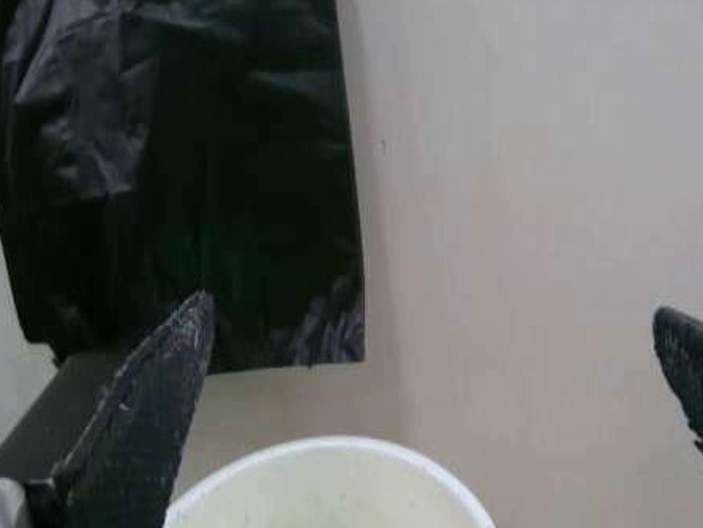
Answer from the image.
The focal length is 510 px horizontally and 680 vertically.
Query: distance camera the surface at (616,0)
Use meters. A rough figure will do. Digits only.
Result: 0.45
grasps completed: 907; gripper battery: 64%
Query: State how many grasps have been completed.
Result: 907 grasps
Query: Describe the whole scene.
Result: A black, shiny plastic bag or sheet lies against a plain, pale surface at the upper left. Two dark, pointed gripper fingers reach in from the left and right edges. Between them, at the bottom, is the curved rim of a white, round object like a cup or bowl.
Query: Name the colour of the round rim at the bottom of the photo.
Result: White
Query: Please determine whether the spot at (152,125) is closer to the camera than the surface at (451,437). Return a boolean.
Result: true
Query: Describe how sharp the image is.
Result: Somewhat soft and grainy
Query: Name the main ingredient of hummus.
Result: Chickpeas
